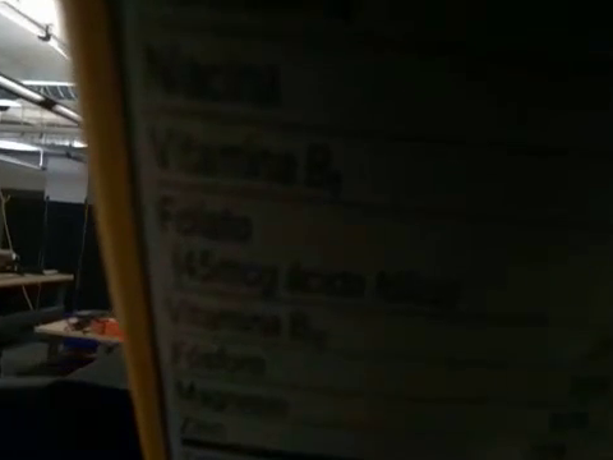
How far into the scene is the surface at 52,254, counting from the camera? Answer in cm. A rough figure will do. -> Maybe 439 centimeters.
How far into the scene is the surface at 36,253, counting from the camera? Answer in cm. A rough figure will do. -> Maybe 434 centimeters.
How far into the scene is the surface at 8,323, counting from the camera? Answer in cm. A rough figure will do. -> Maybe 339 centimeters.
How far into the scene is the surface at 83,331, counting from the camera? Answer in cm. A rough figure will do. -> Maybe 289 centimeters.
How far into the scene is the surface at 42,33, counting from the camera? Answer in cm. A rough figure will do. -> Maybe 329 centimeters.
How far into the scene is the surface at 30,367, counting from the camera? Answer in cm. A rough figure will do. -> Maybe 281 centimeters.
